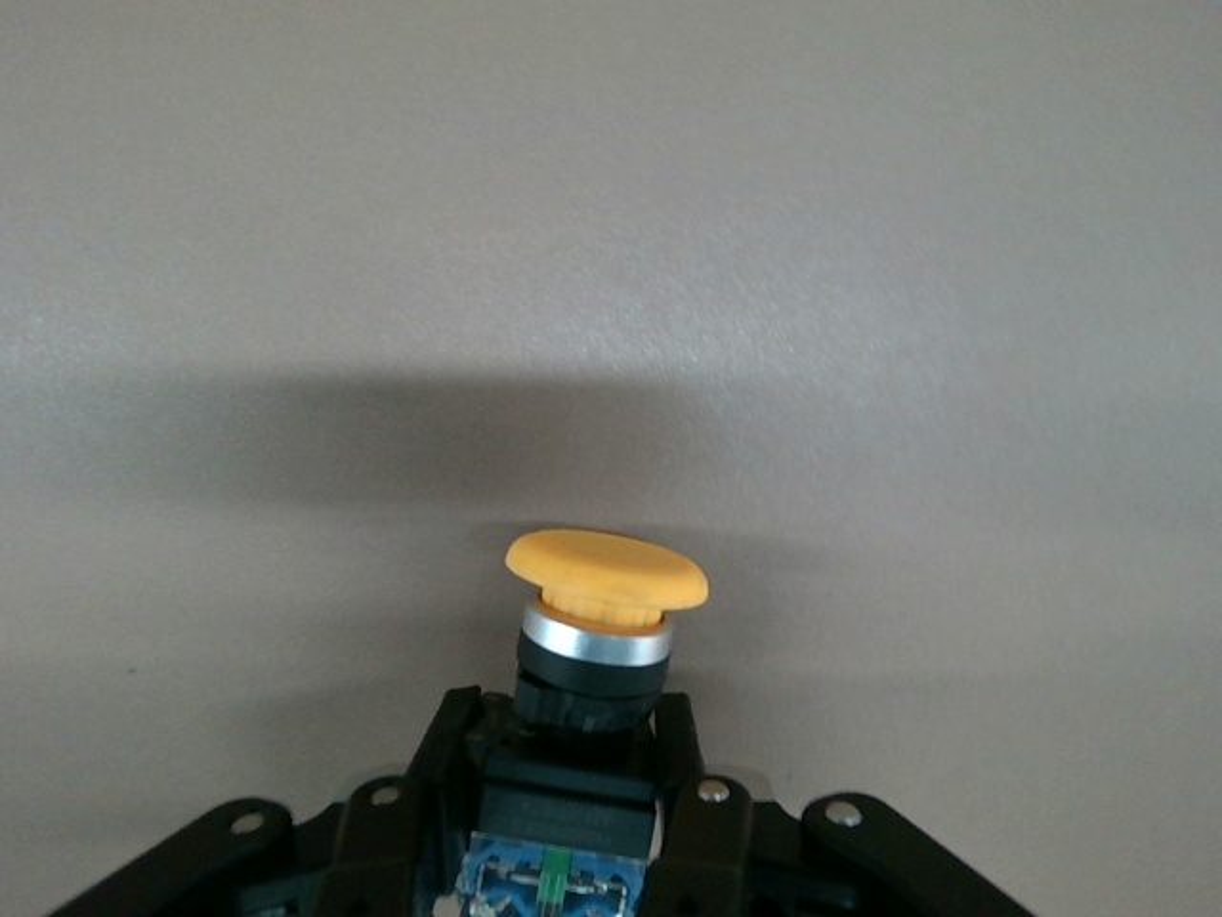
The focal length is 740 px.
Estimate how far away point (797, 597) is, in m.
0.17
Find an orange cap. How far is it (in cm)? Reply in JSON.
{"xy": [608, 574], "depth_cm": 13.6}
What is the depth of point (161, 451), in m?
0.17
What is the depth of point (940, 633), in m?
0.18
